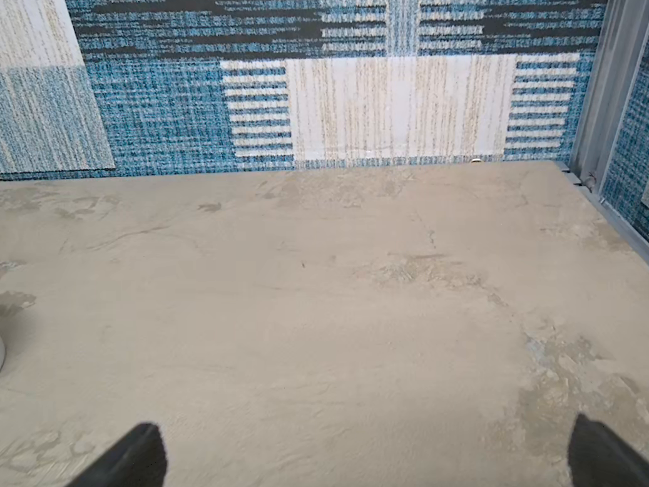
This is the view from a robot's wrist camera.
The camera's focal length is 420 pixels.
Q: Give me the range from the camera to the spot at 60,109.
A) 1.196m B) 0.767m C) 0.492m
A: C
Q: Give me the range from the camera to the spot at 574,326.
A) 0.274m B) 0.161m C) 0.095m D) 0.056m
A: A
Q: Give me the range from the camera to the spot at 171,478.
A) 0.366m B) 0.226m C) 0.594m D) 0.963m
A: B
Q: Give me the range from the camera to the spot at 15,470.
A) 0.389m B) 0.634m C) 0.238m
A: C
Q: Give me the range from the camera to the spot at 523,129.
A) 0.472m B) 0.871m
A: A
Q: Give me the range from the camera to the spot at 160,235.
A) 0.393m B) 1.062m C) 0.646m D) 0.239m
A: A
